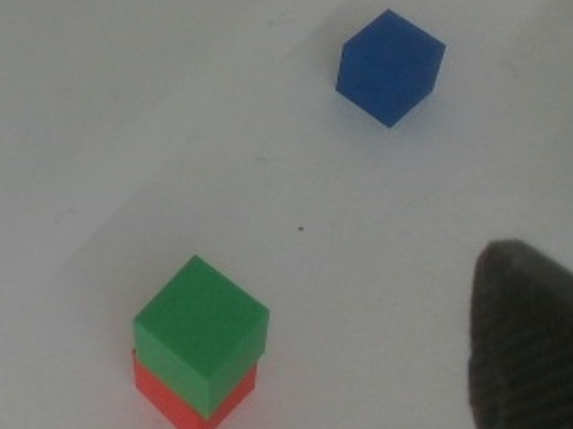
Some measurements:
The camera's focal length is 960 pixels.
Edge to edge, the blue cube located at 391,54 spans 67 mm.
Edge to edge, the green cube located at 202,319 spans 61 mm.
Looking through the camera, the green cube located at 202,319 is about 485 mm away.
